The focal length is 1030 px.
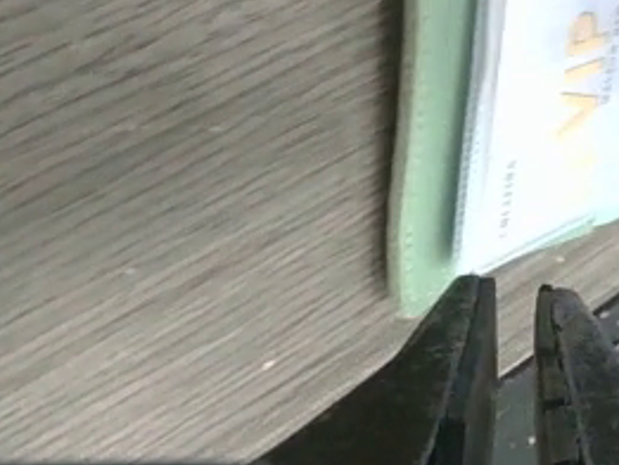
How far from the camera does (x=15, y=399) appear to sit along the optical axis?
0.17 m

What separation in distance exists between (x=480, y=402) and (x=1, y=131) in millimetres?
77

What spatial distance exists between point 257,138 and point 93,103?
29mm

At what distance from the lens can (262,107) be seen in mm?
170

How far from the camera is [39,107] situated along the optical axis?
0.494 feet

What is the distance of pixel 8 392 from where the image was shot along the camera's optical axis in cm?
17.2

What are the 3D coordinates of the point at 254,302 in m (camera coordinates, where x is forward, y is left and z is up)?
(0.191, 0.009, -0.012)

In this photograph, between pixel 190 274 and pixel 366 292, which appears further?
pixel 366 292

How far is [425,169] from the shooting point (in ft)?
0.62

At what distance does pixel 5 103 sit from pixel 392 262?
0.260ft

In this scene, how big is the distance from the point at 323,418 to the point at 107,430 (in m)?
0.10

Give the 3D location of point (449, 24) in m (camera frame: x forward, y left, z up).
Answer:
(0.173, -0.024, 0.036)

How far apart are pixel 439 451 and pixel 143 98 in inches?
3.56

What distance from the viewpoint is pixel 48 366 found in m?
0.17

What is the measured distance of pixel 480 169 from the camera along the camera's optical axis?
19.0 cm

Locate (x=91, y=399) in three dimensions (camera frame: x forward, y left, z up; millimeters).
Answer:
(182, 35, -27)

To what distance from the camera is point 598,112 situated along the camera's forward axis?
20.5 centimetres

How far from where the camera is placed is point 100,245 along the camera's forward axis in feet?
0.55
